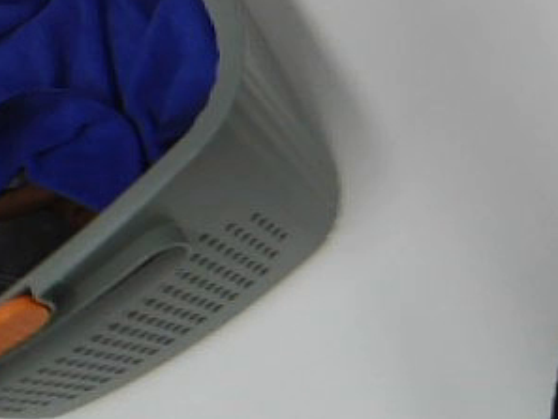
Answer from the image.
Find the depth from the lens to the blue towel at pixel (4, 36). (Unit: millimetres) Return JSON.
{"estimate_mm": 529}

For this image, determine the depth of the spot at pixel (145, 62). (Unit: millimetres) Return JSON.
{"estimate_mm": 483}

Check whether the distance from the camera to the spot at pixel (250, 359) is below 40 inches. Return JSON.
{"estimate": true}

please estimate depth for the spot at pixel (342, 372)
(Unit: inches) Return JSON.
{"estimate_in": 19}

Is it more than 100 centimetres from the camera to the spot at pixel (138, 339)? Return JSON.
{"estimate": false}

